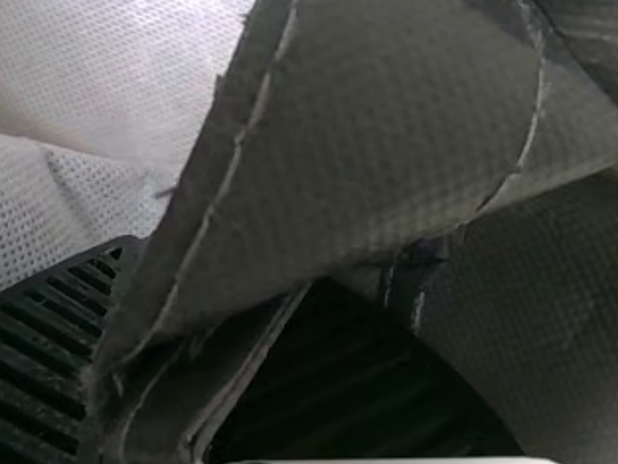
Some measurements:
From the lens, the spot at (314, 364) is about 3.7 inches away.
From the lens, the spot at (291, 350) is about 3.7 inches away.
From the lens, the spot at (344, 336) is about 3.8 inches away.
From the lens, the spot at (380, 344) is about 3.8 inches away.
